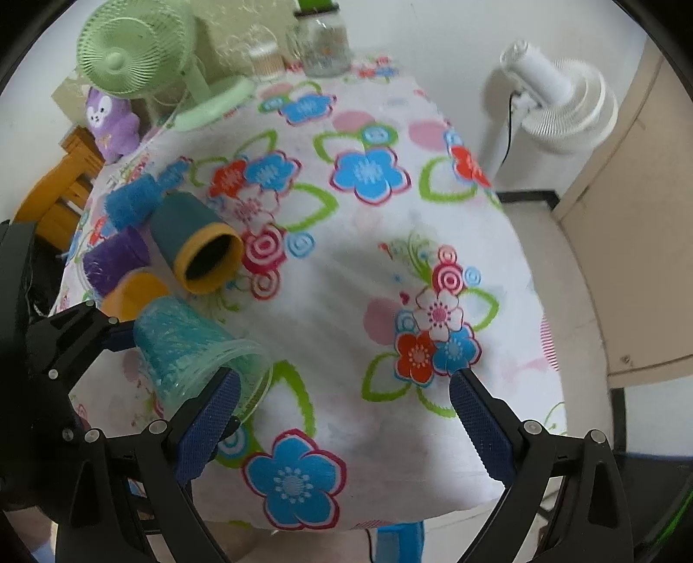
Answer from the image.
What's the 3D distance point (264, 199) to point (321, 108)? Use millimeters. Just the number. 175
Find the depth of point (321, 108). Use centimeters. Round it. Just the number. 30
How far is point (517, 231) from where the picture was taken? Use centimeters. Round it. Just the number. 98
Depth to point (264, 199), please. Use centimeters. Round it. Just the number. 26
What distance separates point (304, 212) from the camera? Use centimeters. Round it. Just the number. 24
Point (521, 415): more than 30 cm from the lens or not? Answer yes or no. no
